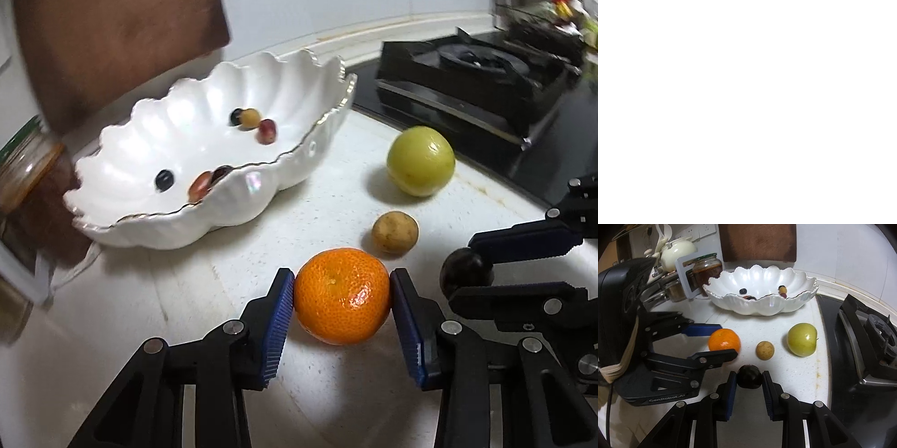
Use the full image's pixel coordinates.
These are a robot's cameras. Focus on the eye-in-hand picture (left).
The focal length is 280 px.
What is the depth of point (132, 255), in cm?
19.0
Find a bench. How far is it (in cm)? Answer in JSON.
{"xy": [200, 295], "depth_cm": 16.2}
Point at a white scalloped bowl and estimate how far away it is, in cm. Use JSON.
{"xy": [218, 208], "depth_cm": 13.9}
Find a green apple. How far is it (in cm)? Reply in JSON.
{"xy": [420, 162], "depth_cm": 17.2}
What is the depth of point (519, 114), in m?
0.205
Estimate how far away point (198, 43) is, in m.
0.272
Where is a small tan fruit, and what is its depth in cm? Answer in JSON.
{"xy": [394, 233], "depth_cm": 15.6}
